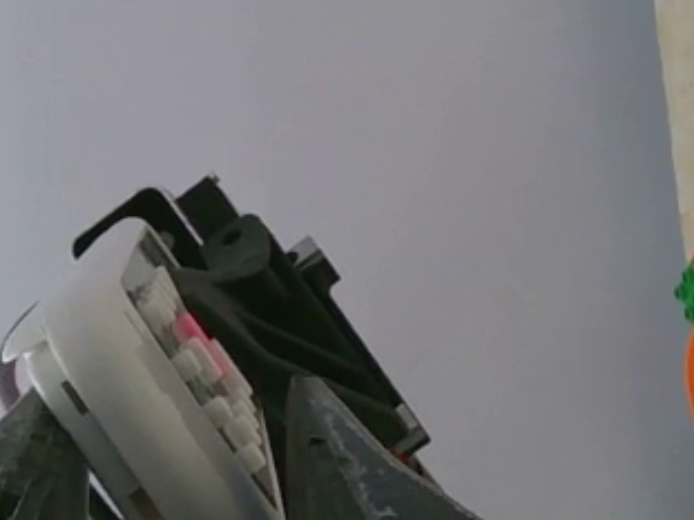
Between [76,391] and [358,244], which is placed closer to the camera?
[76,391]

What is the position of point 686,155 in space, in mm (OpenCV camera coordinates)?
(217, -68, 664)

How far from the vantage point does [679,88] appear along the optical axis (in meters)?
0.662

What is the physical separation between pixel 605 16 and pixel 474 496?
1.191 ft

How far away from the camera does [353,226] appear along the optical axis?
716 millimetres

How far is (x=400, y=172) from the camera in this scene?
0.719 metres

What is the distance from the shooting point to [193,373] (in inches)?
5.38

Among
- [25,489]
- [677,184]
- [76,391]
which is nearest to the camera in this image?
[25,489]

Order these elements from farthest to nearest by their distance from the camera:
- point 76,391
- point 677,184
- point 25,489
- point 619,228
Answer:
point 619,228 > point 677,184 > point 76,391 > point 25,489

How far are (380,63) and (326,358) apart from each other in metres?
0.493

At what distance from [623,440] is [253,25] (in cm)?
40.7

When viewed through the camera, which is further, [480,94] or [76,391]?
[480,94]

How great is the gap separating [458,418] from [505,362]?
0.174 feet

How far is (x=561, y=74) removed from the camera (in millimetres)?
732

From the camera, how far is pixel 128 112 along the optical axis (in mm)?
698

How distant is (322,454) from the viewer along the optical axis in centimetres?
10.9

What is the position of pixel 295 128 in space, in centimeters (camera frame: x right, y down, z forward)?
(-4.0, -9.7, 71.1)

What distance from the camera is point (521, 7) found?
72.9 cm

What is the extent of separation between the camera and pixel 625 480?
28.99 inches

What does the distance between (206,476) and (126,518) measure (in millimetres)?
12

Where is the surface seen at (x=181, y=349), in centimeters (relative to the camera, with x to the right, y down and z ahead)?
(-2.4, 1.3, 13.8)

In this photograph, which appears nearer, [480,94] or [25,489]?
[25,489]

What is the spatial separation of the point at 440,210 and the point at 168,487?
61.2 centimetres
